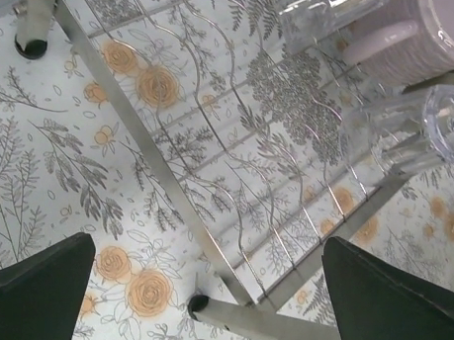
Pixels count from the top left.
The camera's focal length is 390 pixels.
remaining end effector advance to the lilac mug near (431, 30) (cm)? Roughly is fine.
23 cm
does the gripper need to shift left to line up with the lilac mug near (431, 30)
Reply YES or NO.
NO
